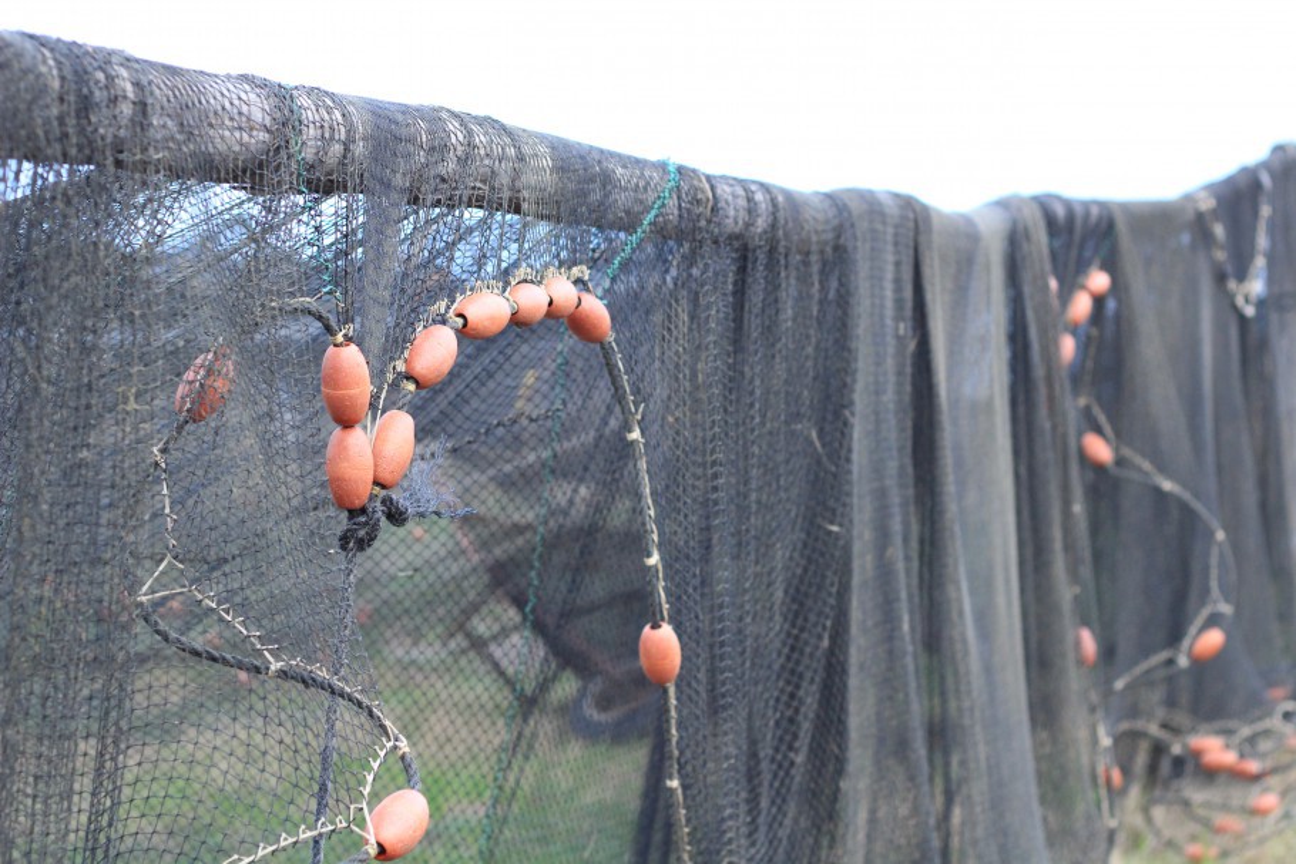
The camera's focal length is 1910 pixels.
width of the oval orange float at column 345, row 383 in scene (m) = 0.06
the oval orange float at column 345, row 383 actual length (m) = 0.10
